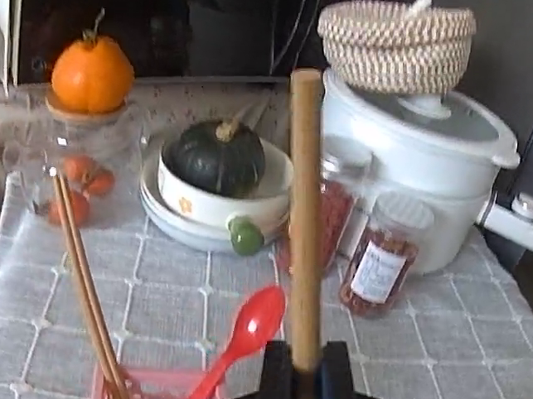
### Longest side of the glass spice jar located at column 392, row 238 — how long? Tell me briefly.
13.1 cm end to end.

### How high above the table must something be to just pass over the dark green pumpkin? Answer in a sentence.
It reaches 11.1 cm.

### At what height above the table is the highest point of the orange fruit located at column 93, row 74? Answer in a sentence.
Its top is 19.3 cm up.

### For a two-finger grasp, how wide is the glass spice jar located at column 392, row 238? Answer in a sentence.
I'd say 5.6 cm.

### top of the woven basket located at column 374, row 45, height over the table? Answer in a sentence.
Its top is 28.2 cm up.

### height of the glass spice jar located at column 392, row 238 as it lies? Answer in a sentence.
It's 11.6 cm tall.

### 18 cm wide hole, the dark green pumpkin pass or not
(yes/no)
Yes

